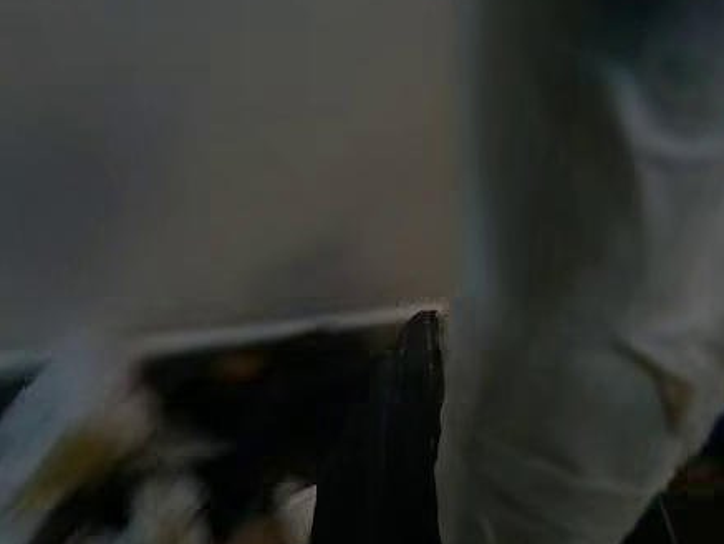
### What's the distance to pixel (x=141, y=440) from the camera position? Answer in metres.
0.684

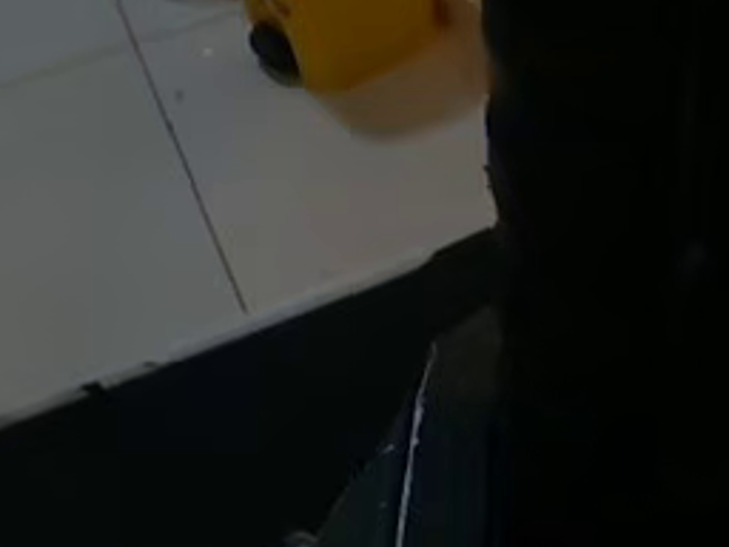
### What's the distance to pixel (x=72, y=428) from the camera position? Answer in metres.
0.961

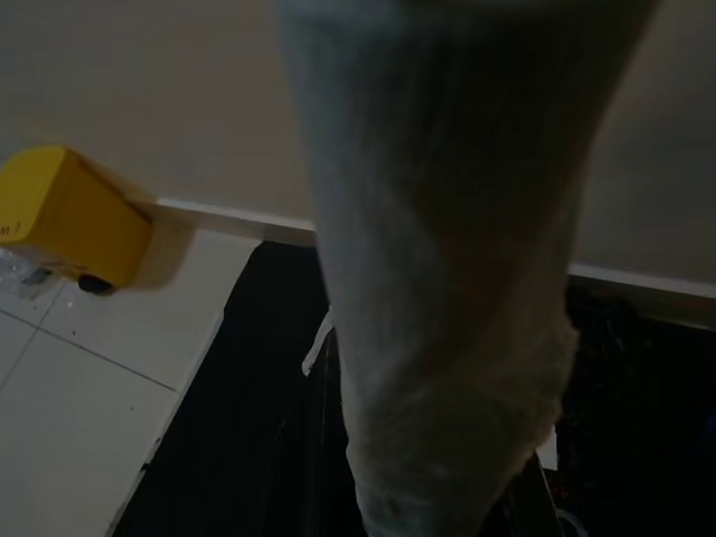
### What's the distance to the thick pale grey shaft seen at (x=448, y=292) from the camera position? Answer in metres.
0.047

